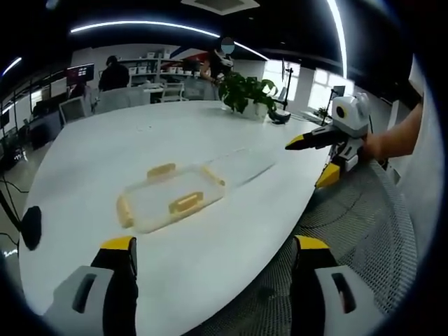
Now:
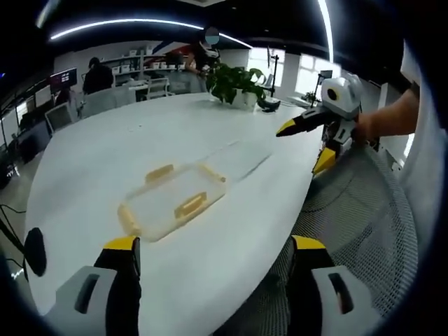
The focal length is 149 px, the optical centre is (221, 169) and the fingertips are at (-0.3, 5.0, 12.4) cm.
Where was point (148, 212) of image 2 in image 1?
[144, 205]
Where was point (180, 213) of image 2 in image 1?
[174, 208]
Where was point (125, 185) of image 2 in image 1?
[127, 179]
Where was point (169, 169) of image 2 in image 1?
[170, 168]
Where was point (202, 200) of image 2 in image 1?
[197, 199]
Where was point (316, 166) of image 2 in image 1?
[319, 180]
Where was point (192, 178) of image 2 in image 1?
[192, 178]
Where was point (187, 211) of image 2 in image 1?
[182, 207]
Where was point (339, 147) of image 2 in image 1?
[344, 163]
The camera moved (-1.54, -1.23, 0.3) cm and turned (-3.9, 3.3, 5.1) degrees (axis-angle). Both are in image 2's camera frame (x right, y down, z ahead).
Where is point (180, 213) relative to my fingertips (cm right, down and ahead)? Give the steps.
Same point in image 1: (174, 208)
Lens distortion: too large to triangulate
Depth ≈ 19.7 cm
Right of the camera ≈ -5.8 cm
Down from the camera ≈ 6.1 cm
Offset = (right, down, depth) − fingertips = (-5.8, 6.1, 19.7) − (-0.3, 5.0, 12.4) = (-5.5, 1.1, 7.3) cm
Would closing now pinch that exact spot? no
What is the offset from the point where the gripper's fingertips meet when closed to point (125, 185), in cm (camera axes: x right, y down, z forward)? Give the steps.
Same point in image 1: (127, 179)
Lens distortion: too large to triangulate
Depth ≈ 25.2 cm
Right of the camera ≈ -19.1 cm
Down from the camera ≈ 3.2 cm
Offset = (right, down, depth) − fingertips = (-19.1, 3.2, 25.2) − (-0.3, 5.0, 12.4) = (-18.8, -1.8, 12.8) cm
Would closing now pinch that exact spot? no
